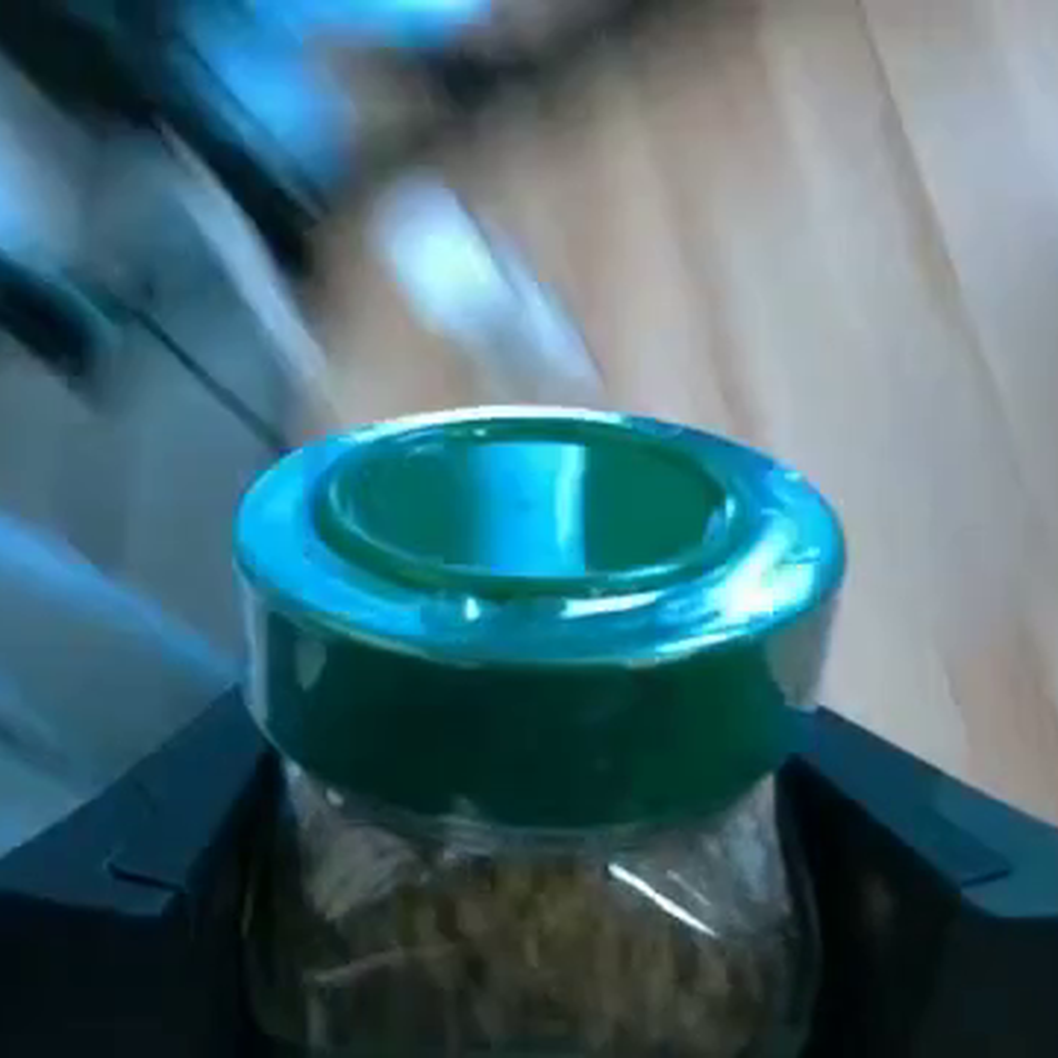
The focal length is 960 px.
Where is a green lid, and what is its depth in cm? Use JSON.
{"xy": [556, 633], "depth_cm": 6.3}
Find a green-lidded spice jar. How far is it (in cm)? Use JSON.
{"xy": [492, 818], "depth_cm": 6.5}
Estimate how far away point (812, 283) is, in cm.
43.2
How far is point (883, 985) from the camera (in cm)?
6.5
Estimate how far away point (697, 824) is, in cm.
6.8
